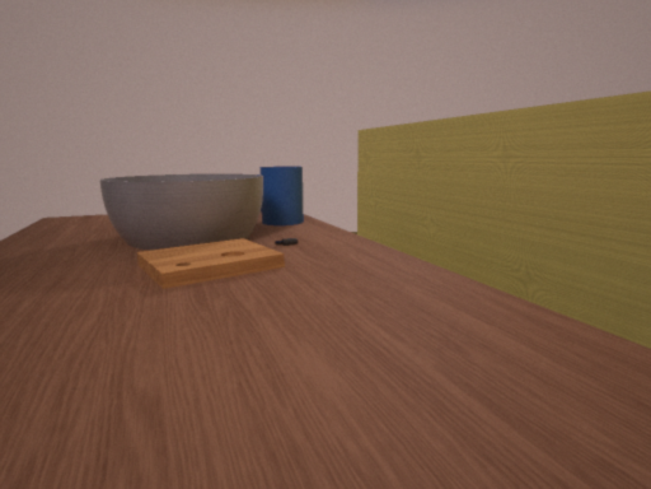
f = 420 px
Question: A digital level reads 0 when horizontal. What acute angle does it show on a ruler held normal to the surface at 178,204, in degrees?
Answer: 6°

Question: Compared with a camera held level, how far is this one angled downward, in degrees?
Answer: 12°

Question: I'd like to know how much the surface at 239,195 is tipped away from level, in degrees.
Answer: 86°

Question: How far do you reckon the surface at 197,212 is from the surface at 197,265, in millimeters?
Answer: 152mm

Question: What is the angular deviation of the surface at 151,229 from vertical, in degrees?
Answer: 21°

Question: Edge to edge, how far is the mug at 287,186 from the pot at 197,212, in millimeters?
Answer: 45mm

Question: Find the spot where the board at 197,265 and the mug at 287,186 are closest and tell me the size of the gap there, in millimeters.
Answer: 220mm

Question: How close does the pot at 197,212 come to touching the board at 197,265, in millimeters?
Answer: 32mm

